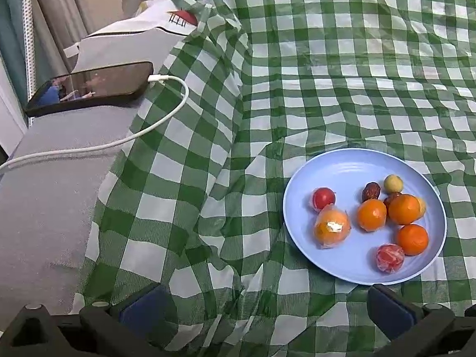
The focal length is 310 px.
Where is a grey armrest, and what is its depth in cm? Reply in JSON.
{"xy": [37, 200], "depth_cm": 20.9}
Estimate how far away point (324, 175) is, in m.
0.398
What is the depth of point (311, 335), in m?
0.277
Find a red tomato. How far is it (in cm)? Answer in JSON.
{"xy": [324, 198], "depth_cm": 35.7}
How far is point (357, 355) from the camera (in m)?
0.264
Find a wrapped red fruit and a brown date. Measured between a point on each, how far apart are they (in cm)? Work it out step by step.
Wrapped red fruit: at (390, 259), depth ≈ 30.1 cm
Brown date: at (370, 192), depth ≈ 36.7 cm
Offset across the image ≈ 7.3 cm
Depth offset = 36.7 − 30.1 = 6.6 cm
Total distance = √(offset across the image² + depth offset²) = √(7.3² + 6.6²) = 9.8 cm
